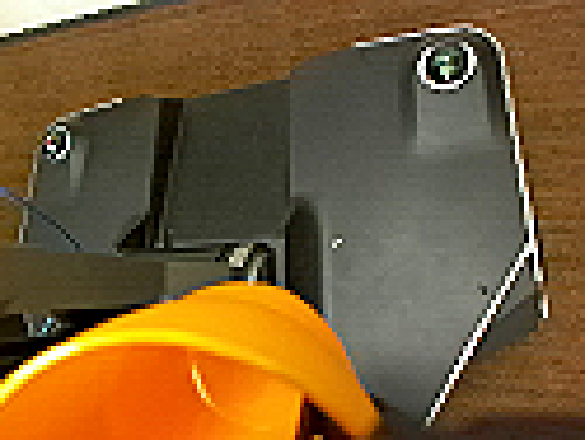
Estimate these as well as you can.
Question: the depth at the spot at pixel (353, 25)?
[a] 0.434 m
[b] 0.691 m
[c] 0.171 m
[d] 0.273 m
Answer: b

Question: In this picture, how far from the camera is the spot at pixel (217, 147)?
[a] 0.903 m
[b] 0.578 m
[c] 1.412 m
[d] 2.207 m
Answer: b

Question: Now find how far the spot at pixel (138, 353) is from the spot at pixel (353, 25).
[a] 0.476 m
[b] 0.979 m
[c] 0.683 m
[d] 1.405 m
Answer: c

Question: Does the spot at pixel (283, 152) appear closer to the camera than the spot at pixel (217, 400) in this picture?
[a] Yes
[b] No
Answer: b

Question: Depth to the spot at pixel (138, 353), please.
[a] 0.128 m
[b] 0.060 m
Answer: a

